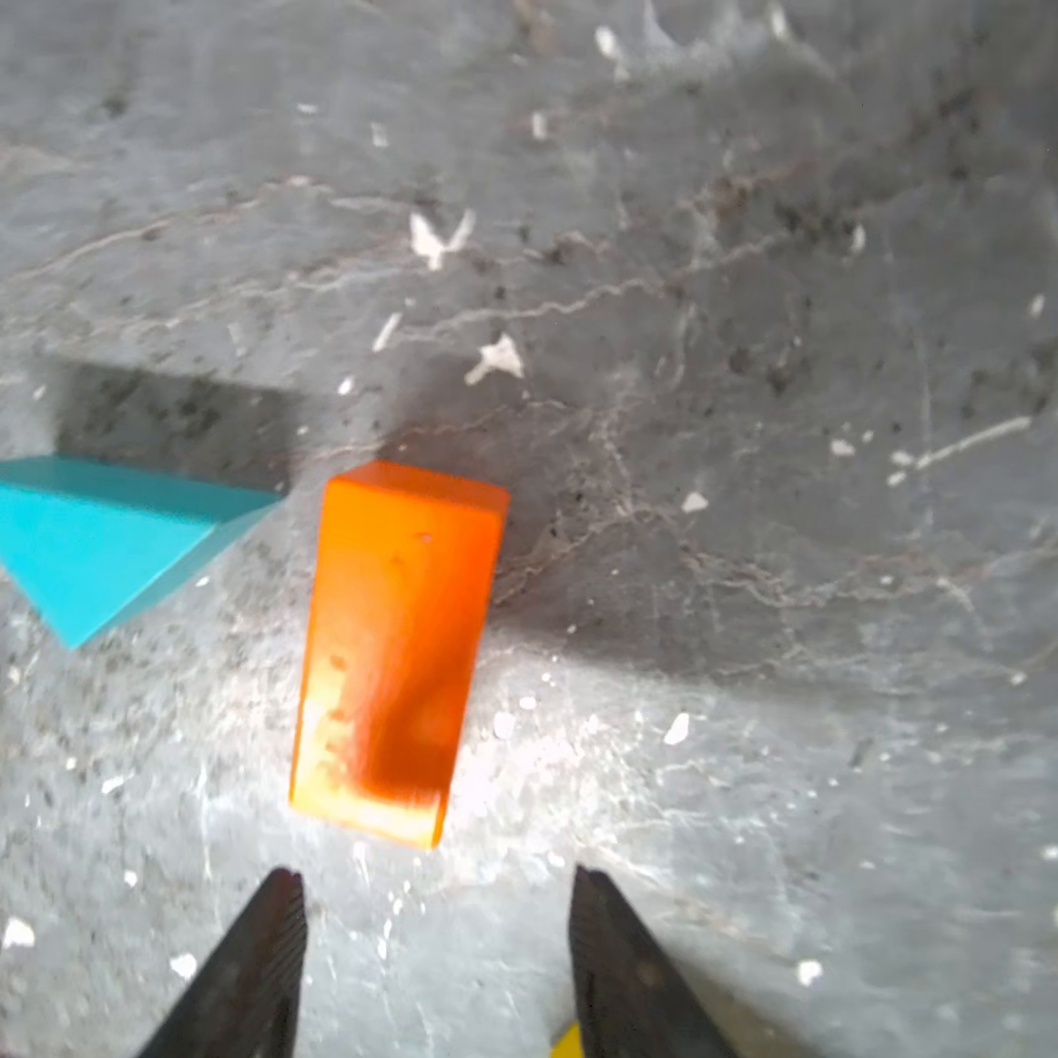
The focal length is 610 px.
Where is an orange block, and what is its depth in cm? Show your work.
Pixel: (412, 529)
Endpoints: (309, 635), (473, 668)
Size in the image = √((473 − 309)² + (668 − 635)²) = 167 px
Actual size ≈ 2.8 cm
Depth = focal length × actual size ÷ size in the image = 610 × 2.8 ÷ 167 = 10.2 cm
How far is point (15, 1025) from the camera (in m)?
0.183
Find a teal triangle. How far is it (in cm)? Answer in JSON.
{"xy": [96, 533], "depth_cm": 10.7}
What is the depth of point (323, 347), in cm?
12.3
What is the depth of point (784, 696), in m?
0.124
